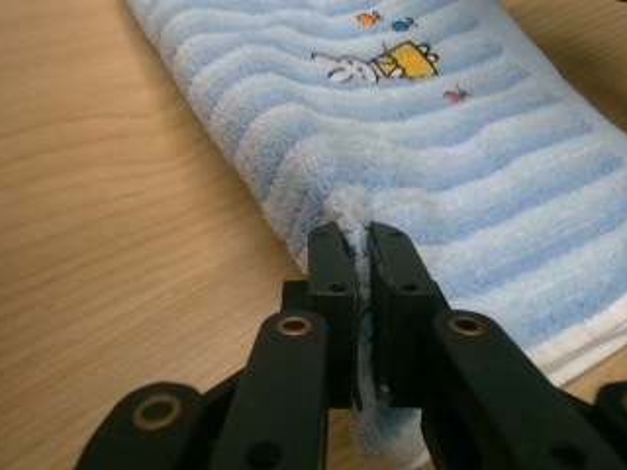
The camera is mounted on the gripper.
Input: Less than 7 cm between the lens and point (598,259)? Yes or no?
Output: No
Input: the depth at point (8,423)? A rough figure will do.
Output: Looks like 10 cm.
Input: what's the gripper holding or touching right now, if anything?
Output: It's pinching part of a blue and white striped towel.
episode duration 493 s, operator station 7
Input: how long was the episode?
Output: The episode lasted 493 s.
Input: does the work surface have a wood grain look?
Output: Yes, light wood grain.
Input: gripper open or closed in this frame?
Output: The jaws are closed, apart from the thin gap taken up by what's between them.
Input: Distance of the towel at pixel (484,187) from the lens? A rough figure will do.
Output: Approximately 15 cm.
Input: How far apart are point (294,196) and the towel at pixel (484,187) in real space, point to point? A rough figure will do.
Output: approx 7 cm
